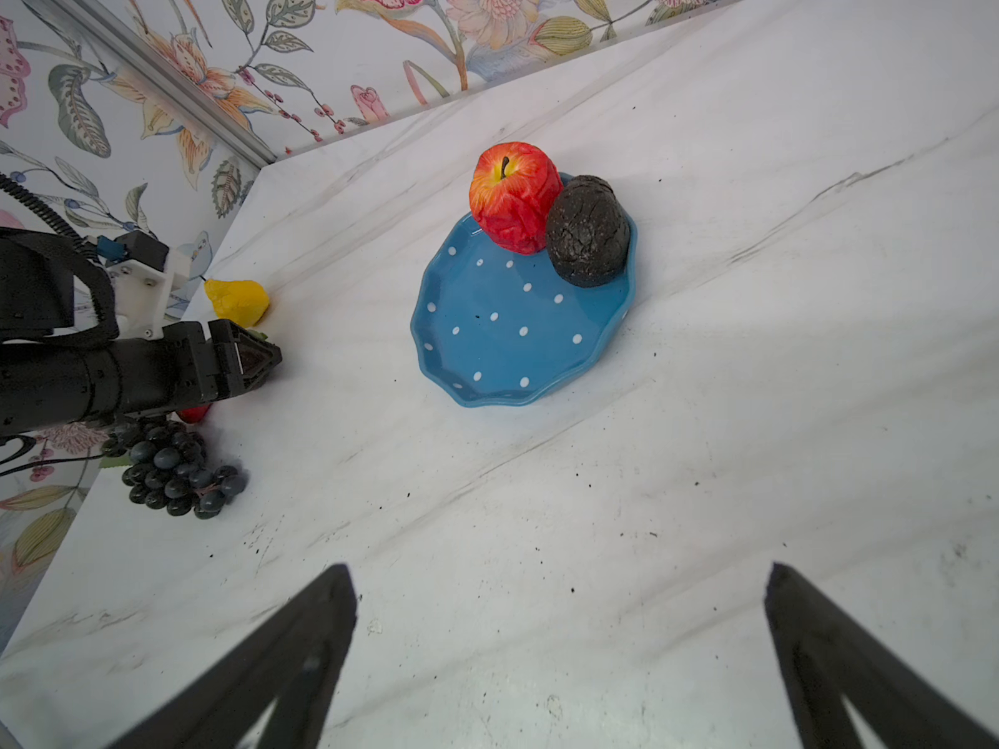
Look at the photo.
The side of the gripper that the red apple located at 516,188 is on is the left.
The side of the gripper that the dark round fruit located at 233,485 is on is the left.
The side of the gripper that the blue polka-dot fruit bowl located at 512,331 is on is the left.
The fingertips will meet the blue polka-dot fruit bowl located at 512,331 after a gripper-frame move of 3.9 cm left, 4.0 cm down and 23.8 cm forward.
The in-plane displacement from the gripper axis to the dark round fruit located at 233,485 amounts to 30.7 cm left and 18.6 cm down.
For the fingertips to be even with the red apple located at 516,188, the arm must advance 25.2 cm.
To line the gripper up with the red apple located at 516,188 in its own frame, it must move 5.6 cm up.
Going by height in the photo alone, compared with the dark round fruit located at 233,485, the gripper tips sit lower.
